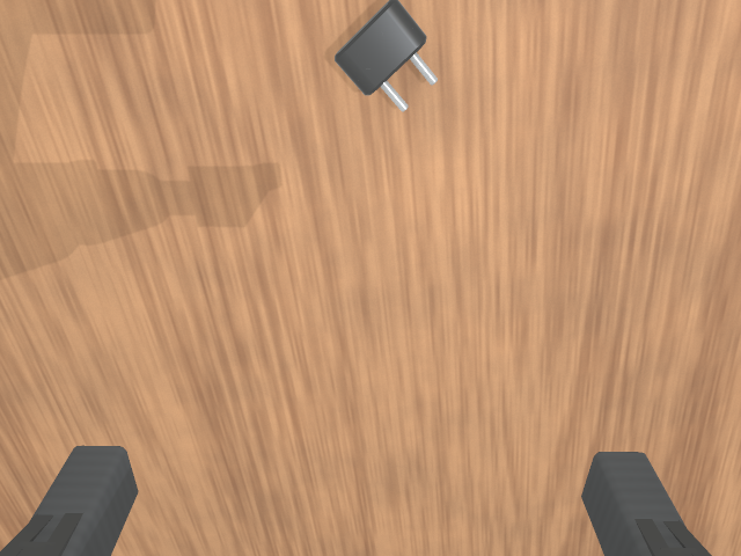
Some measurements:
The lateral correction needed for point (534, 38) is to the right.
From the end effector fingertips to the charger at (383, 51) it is 8.4 in.
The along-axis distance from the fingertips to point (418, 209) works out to 9.0 in.
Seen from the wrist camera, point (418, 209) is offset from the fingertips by 1.2 in right.
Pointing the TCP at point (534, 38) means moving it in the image up.
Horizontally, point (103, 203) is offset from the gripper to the left.
